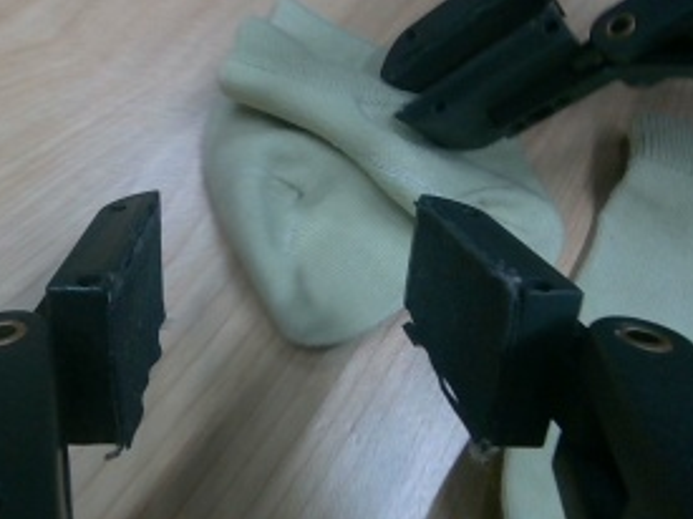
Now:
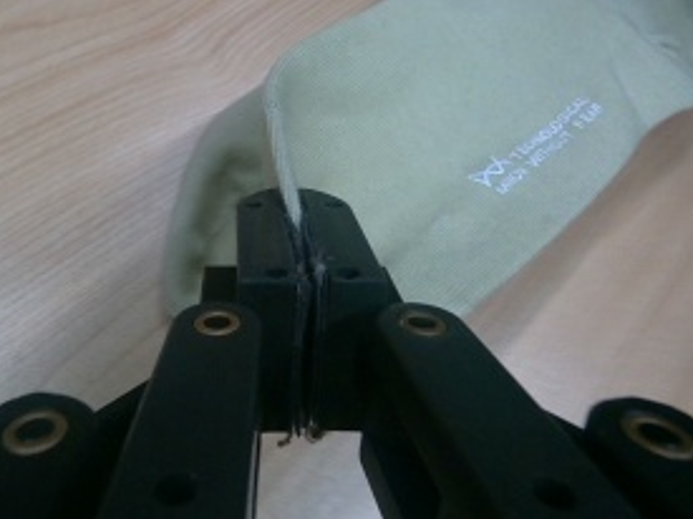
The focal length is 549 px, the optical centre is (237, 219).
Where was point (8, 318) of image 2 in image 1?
out of view
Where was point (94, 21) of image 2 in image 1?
out of view
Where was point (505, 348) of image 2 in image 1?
hidden
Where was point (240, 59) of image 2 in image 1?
[98, 34]
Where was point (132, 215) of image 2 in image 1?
out of view
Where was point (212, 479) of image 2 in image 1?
on the gripper
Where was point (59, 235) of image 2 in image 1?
out of view
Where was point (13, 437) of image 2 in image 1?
on the gripper
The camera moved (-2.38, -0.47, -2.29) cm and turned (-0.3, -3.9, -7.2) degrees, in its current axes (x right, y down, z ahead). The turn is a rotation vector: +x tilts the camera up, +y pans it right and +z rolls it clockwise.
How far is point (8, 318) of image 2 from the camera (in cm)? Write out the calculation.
Match in image 1: out of view, so can't triangulate
Estimated depth ~ 13.6 cm
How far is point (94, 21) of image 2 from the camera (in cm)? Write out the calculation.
Match in image 1: out of view, so can't triangulate
Estimated depth ~ 18.3 cm
